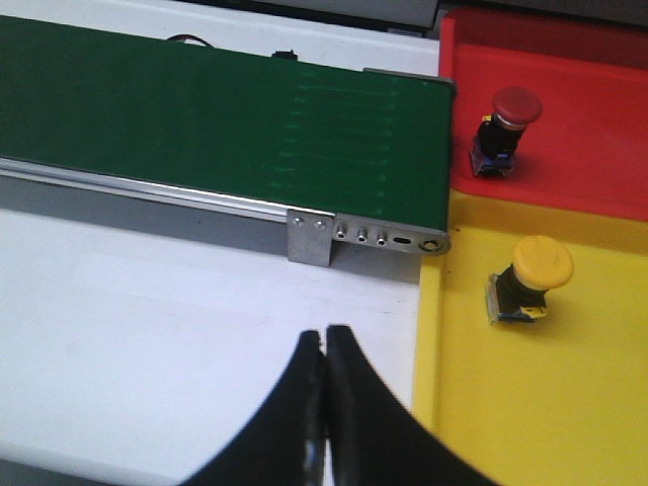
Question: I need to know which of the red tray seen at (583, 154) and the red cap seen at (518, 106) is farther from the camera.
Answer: The red tray, by depth.

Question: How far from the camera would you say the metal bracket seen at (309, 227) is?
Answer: The camera is 35.3 cm from the metal bracket seen at (309, 227).

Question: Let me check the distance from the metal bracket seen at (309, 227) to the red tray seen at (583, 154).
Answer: About 28.8 cm apart.

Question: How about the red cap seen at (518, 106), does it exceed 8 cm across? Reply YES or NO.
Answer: NO

